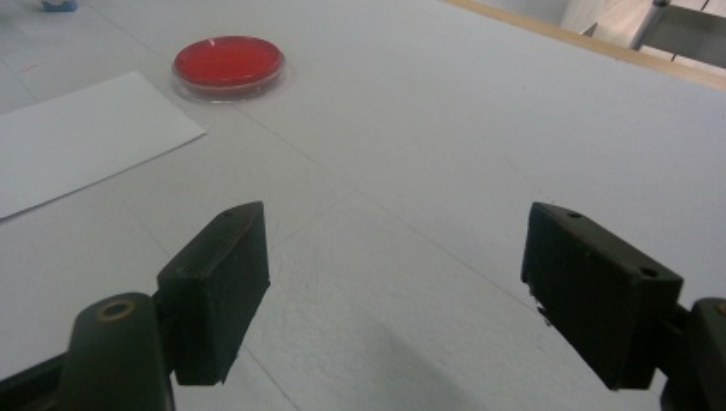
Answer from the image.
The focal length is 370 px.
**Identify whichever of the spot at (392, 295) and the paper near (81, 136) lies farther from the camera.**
the paper near (81, 136)

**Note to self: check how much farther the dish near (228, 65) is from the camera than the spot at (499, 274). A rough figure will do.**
0.10 m

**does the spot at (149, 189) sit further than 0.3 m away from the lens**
no

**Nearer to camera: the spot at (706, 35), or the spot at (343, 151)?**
the spot at (343, 151)

